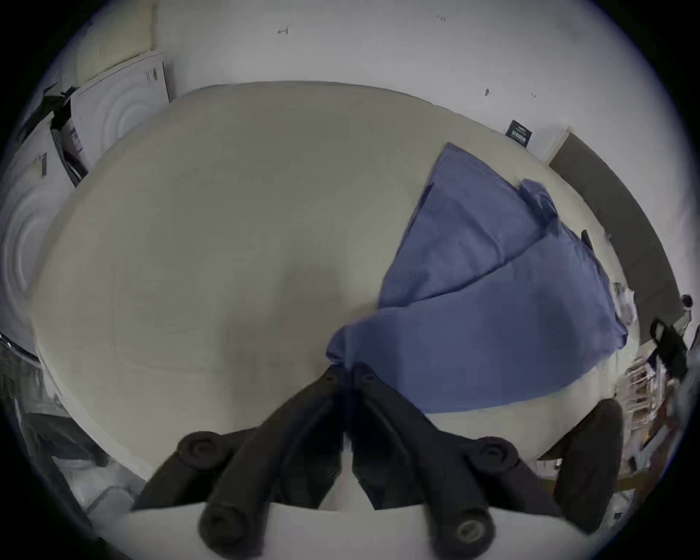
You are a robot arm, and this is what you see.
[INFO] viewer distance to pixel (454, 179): 254 millimeters
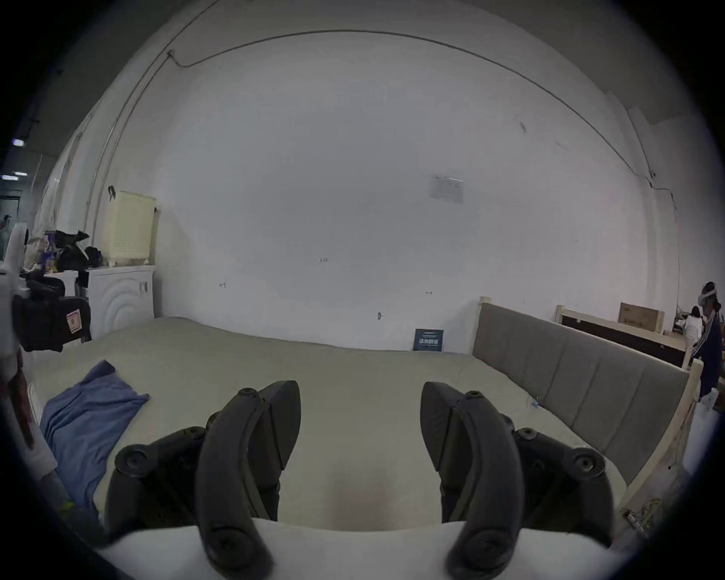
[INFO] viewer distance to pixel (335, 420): 532 millimeters
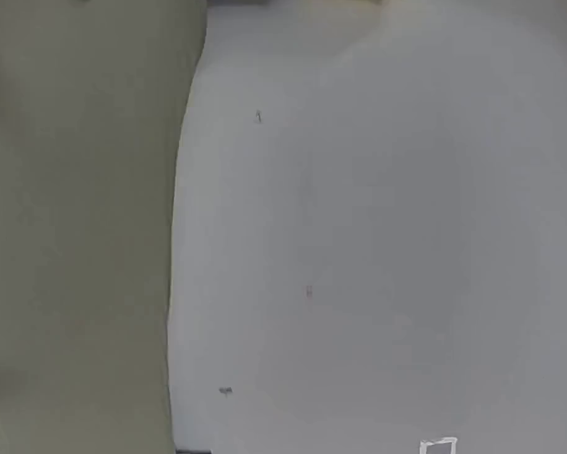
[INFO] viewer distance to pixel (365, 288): 1184 millimeters
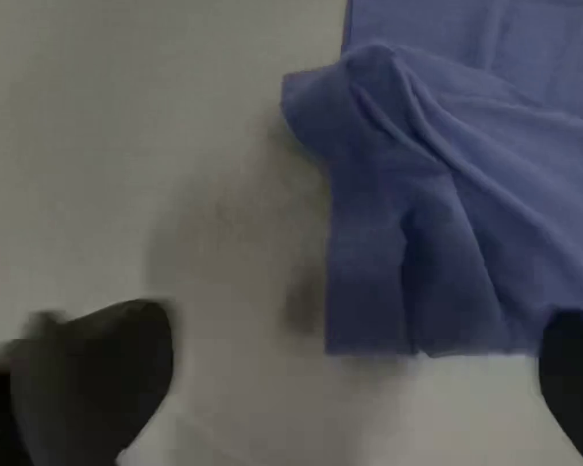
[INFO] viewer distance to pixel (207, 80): 167 millimeters
